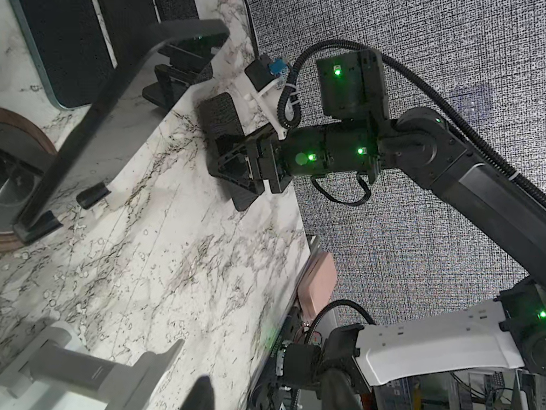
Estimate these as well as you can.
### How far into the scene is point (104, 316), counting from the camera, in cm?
about 31.6 cm

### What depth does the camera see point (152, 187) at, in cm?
about 37.8 cm

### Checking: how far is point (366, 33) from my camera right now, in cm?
about 64.4 cm

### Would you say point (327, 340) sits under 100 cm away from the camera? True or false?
true

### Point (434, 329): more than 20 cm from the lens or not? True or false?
true

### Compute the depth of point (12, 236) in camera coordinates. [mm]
about 244 mm

